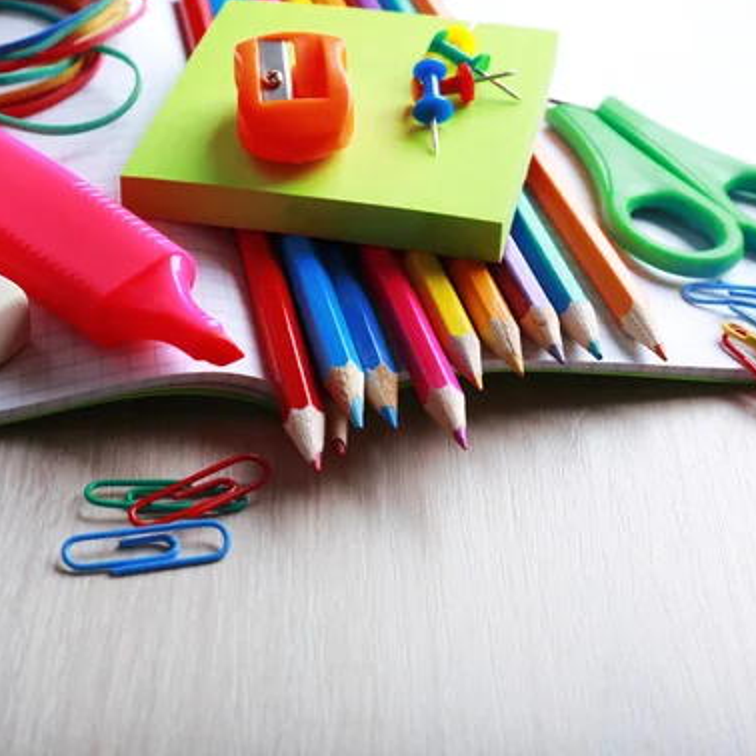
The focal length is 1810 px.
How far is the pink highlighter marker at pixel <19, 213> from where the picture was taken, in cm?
In camera coordinates, the pink highlighter marker at pixel <19, 213> has a depth of 32.6 cm.
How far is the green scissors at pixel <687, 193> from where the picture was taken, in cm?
In camera coordinates, the green scissors at pixel <687, 193> has a depth of 35.3 cm.
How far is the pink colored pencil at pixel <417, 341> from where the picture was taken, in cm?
In camera coordinates, the pink colored pencil at pixel <417, 341> has a depth of 31.3 cm.
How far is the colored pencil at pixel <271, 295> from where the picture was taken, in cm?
In camera coordinates, the colored pencil at pixel <271, 295> has a depth of 32.2 cm.
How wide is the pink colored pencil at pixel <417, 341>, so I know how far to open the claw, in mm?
The estimated width of the pink colored pencil at pixel <417, 341> is 6 mm.
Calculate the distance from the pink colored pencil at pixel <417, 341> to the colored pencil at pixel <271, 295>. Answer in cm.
The vector from the pink colored pencil at pixel <417, 341> to the colored pencil at pixel <271, 295> has a length of 2.8 cm.
